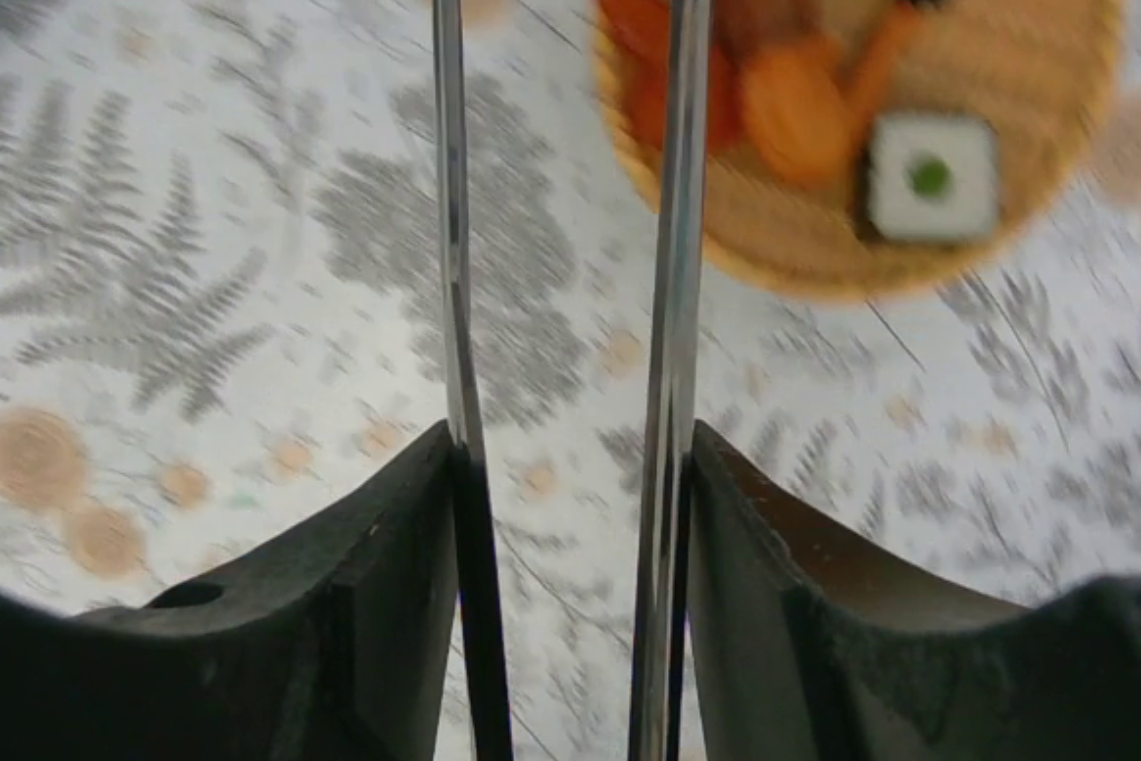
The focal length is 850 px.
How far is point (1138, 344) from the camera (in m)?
0.325
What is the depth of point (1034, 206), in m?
0.291
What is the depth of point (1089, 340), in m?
0.324
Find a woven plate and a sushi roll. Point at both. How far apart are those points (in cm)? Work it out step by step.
Woven plate: pixel (1014, 53), depth: about 29.0 cm
Sushi roll: pixel (932, 161), depth: about 27.7 cm
Difference across the image: about 5.3 cm
Depth difference = 29.0 - 27.7 = 1.3 cm
Total distance = sqrt(difference across the image^2 + depth difference^2) = sqrt(5.3^2 + 1.3^2) = 5.5 cm
